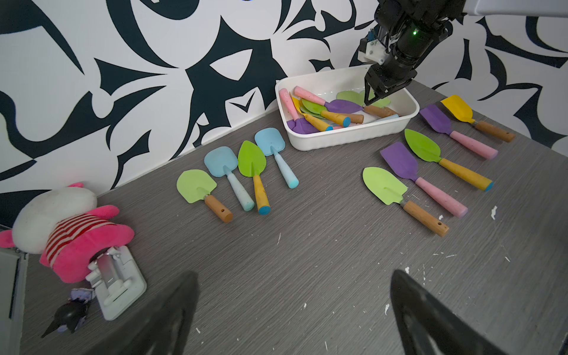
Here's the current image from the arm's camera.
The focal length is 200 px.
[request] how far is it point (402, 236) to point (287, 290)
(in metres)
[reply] 0.243
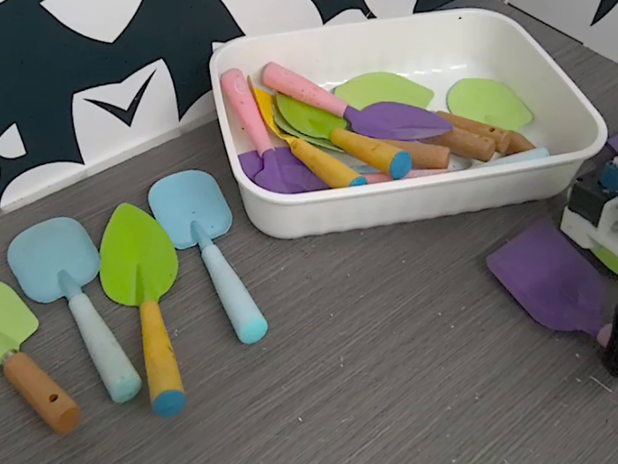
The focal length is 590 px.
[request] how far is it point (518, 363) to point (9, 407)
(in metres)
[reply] 0.405
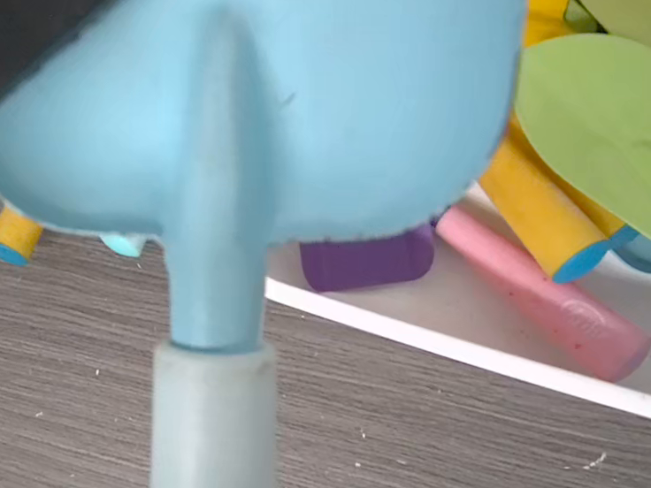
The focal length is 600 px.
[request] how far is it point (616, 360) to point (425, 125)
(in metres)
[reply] 0.222
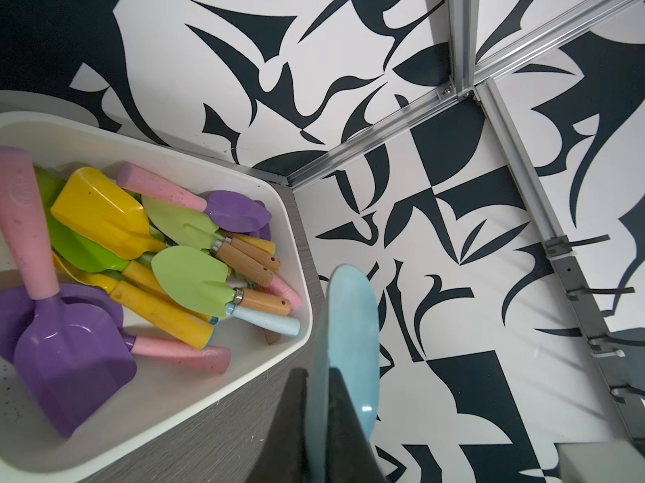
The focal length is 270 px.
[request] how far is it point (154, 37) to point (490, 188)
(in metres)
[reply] 0.585
